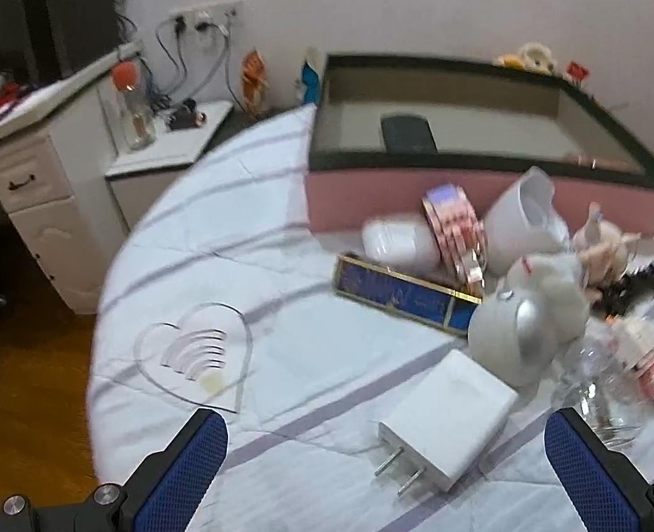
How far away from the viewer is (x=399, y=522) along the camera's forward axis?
12.6 cm

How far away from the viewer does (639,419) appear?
0.14 metres

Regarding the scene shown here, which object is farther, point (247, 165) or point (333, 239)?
point (247, 165)

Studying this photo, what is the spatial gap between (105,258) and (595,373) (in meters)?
1.13

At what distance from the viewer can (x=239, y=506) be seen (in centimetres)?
13.4

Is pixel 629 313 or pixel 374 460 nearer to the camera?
pixel 374 460

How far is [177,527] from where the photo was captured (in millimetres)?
72

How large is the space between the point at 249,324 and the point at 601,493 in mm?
176

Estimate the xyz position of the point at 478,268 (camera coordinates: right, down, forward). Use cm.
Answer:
(7.9, 0.1, 19.1)

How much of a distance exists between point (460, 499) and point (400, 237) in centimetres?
14.5

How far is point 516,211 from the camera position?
0.20 meters

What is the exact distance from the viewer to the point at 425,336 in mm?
190

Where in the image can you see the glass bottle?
(604, 402)

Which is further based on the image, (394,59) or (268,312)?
(394,59)

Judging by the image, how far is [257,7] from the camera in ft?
3.17

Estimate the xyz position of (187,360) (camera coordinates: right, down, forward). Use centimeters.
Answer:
(-7.3, 4.7, 18.6)

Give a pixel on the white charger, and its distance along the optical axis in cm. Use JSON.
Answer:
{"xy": [450, 419], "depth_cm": 13.9}

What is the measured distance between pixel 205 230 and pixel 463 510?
0.23 m

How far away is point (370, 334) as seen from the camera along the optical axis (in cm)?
19.3
